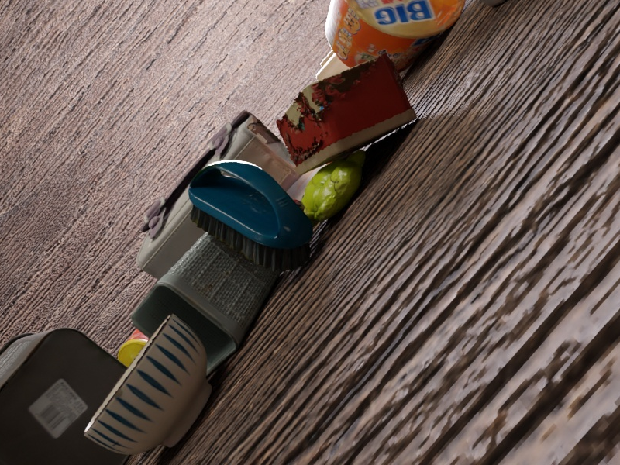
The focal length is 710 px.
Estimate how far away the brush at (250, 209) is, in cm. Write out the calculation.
Opposite edges: (192, 178), (309, 256)
True size across the line of sight ≈ 12.1 cm
Size in pixels = √((309 − 192)² + (256 − 178)²) = 141 px
Distance from the camera = focal length × true size / size in pixels = 710 × 12.1 / 141 = 60.9 cm
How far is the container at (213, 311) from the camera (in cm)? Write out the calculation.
Opposite edges: (208, 234), (147, 335)
True size across the line of sight ≈ 11.0 cm
Size in pixels = √((208 − 147)² + (335 − 234)²) = 118 px
Distance from the camera = focal length × true size / size in pixels = 710 × 11.0 / 118 = 66.2 cm
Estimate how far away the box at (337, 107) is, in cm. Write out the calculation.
Opposite edges: (282, 140), (402, 87)
True size across the line of sight ≈ 12.0 cm
Size in pixels = √((402 − 282)² + (140 − 87)²) = 131 px
Distance from the camera = focal length × true size / size in pixels = 710 × 12.0 / 131 = 65.0 cm
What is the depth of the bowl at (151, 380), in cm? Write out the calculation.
Opposite edges: (191, 329), (105, 448)
True size across the line of sight ≈ 12.0 cm
Size in pixels = √((191 − 105)² + (448 − 329)²) = 147 px
Distance from the camera = focal length × true size / size in pixels = 710 × 12.0 / 147 = 58.0 cm
